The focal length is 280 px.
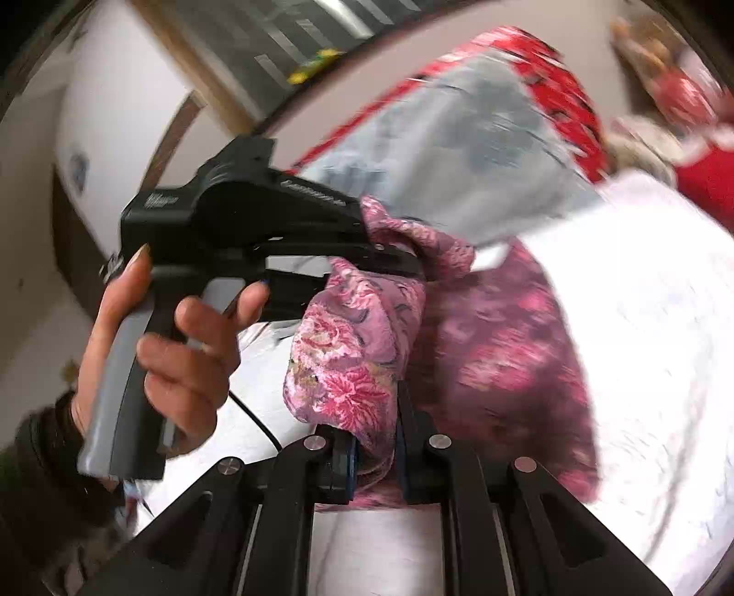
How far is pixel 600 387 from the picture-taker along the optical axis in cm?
13.5

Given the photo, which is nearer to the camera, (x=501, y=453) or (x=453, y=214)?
(x=501, y=453)

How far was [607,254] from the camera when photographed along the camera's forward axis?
19.9 cm

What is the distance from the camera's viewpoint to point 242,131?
682 millimetres

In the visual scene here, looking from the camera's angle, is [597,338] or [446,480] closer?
[446,480]

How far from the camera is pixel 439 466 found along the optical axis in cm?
7.0

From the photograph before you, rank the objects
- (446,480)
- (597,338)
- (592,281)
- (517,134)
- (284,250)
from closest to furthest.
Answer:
(446,480) → (284,250) → (597,338) → (592,281) → (517,134)

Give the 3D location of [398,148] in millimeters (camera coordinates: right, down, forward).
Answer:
(37, -224, 333)

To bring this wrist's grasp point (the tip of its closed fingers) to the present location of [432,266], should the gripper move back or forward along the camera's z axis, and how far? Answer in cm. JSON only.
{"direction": "forward", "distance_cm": 4.5}

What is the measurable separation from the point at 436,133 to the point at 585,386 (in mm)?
329

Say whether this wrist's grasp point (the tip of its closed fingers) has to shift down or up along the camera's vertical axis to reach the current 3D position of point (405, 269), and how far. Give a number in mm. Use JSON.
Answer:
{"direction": "up", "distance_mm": 62}

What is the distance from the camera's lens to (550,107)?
0.283 m

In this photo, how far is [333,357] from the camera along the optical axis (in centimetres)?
9.8

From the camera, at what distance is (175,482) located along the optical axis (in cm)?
37.1

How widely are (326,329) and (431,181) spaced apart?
29.9 cm

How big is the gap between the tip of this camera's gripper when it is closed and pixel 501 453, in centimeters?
9.3

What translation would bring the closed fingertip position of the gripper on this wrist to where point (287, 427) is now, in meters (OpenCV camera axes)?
(-0.102, 0.101, 0.180)

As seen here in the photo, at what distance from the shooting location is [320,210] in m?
0.116

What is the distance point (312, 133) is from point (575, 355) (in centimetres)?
78.2

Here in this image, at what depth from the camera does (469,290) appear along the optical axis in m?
0.261

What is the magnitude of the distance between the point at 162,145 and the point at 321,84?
28.05 inches

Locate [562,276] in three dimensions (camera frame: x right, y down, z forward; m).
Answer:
(0.185, -0.036, 0.225)

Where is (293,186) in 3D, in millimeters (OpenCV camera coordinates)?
(-32, -53, 105)

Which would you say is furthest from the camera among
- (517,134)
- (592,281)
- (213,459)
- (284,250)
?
(213,459)

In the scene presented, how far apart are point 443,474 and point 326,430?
0.131 ft

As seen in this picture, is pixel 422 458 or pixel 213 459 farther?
pixel 213 459

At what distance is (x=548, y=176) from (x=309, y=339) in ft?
1.140
